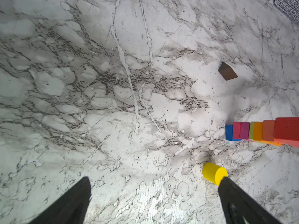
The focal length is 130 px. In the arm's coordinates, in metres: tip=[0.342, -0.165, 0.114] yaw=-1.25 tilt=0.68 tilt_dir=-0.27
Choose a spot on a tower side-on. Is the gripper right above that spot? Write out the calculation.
Tower side-on: pixel (267, 132)
Going straight down, the gripper lands at: (122, 152)
Gap right in the picture ≈ 0.198 m
Gap up in the picture ≈ 0.026 m
Picture right, in the arm's axes = (cos(yaw), sin(yaw)) = (cos(-1.25), sin(-1.25)) = (0.315, -0.949)
Picture up, in the arm's axes = (-sin(yaw), cos(yaw)) = (0.949, 0.315)
Move = gap right × picture right + gap up × picture up = 0.198 × (0.315, -0.949) + 0.026 × (0.949, 0.315) = (0.087, -0.180) m
Target = tip + move = (0.342, -0.165) + (0.087, -0.180) = (0.429, -0.345) m
Distance to move = √(0.087² + (-0.180)²) = 0.200 m
Lined up (within 0.02 m)? 0.200 ≥ 0.02, so no
